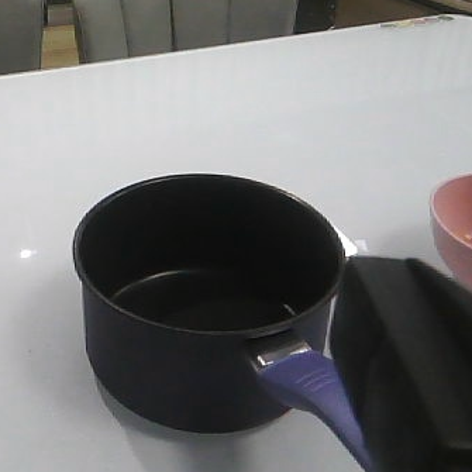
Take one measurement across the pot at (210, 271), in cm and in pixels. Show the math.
Real size ≈ 17.6 cm
Opposite edges: (199, 175), (229, 429)
Size in pixels = sqrt((229 - 199)^2 + (429 - 175)^2) = 256 px
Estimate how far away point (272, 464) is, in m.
0.39
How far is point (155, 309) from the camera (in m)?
0.50
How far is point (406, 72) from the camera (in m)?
0.93
